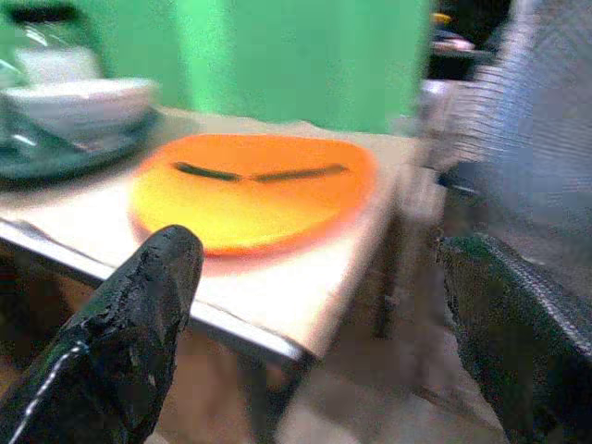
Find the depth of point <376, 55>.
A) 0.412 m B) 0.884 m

A)

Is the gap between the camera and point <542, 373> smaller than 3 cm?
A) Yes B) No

B)

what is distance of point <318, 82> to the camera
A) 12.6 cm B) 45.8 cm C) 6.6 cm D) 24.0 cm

B)

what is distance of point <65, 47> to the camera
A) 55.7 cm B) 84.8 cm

A)

